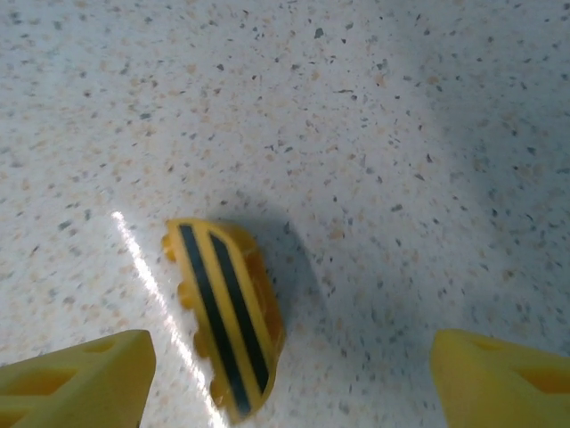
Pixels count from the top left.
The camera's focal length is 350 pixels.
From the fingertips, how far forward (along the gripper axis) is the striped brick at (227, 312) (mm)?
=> Along where the gripper points, the separation between its tips and the striped brick at (227, 312) is 10 mm.
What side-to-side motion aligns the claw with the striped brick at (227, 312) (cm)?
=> Laterally, the striped brick at (227, 312) lies away from the gripper tips by 1.8 cm to the left.
